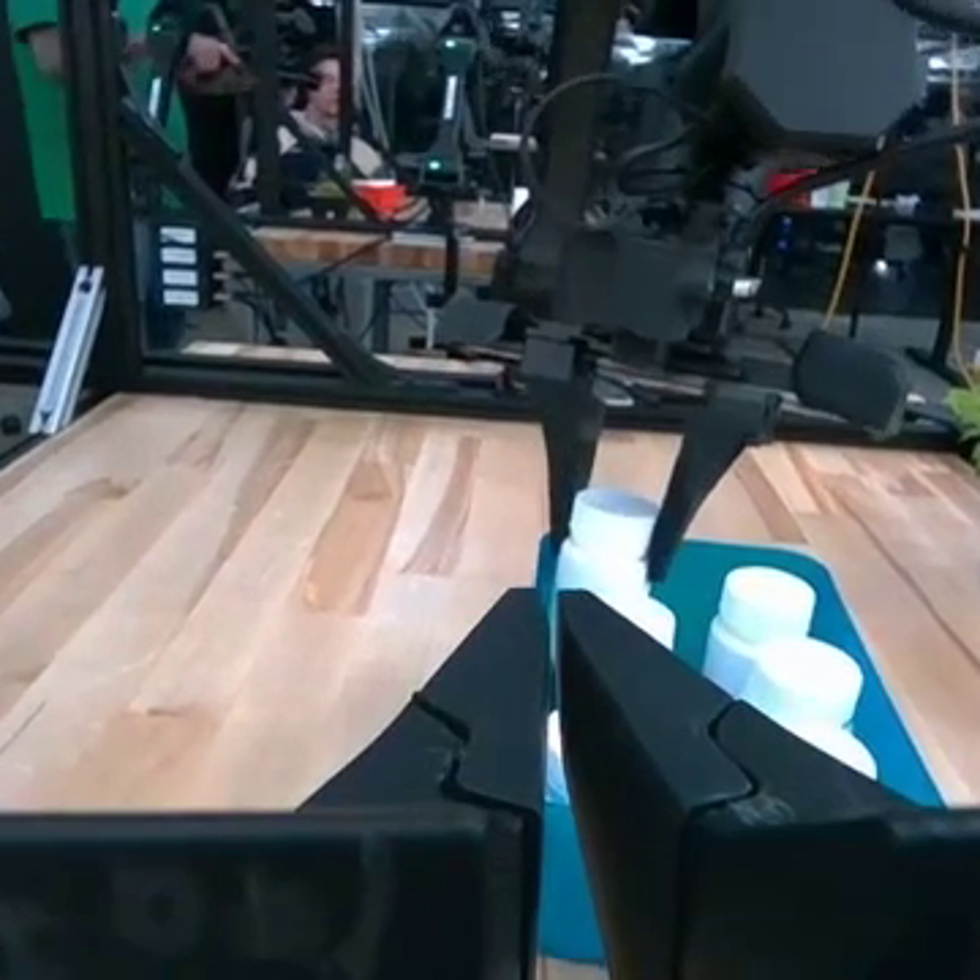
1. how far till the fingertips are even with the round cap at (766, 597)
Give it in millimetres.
178
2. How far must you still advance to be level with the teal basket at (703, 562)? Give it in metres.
0.322
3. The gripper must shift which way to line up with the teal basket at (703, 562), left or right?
right
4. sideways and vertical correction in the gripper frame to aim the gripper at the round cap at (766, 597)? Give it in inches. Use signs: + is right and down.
(3.3, 3.4)
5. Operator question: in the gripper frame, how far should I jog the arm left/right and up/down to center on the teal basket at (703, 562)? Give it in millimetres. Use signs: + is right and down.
(100, 142)
